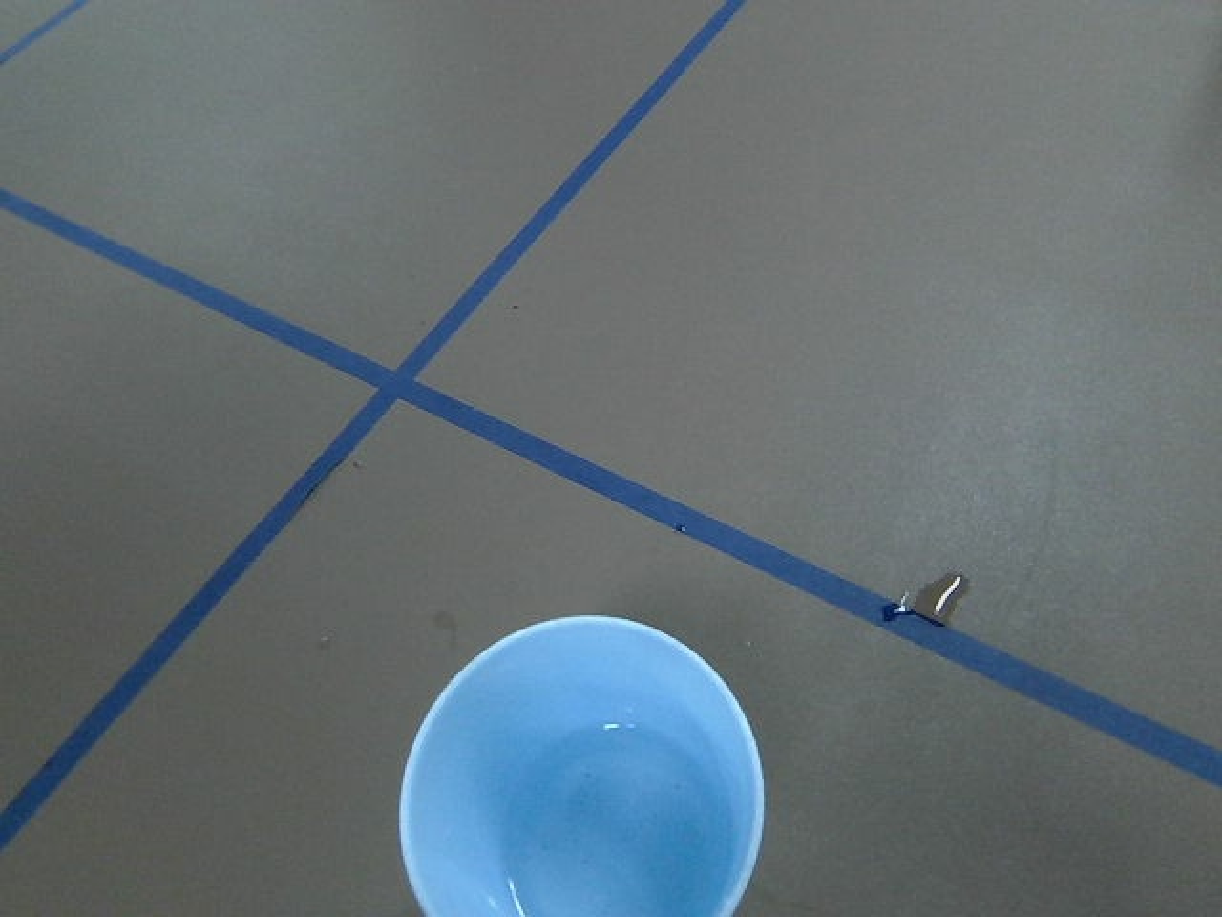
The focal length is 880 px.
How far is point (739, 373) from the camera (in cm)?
34.1
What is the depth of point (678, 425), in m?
0.331
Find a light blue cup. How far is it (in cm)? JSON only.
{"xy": [583, 782], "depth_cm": 25.2}
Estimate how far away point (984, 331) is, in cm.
33.8
